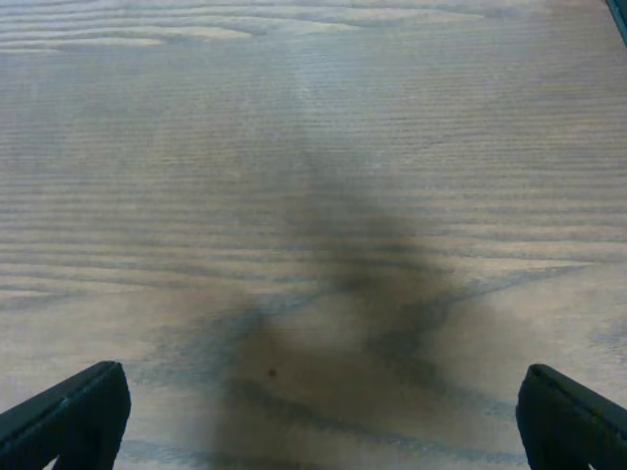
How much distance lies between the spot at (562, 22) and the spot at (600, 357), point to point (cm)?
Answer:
21.8
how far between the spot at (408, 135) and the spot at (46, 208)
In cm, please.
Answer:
20.9
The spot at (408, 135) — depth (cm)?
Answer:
24.3
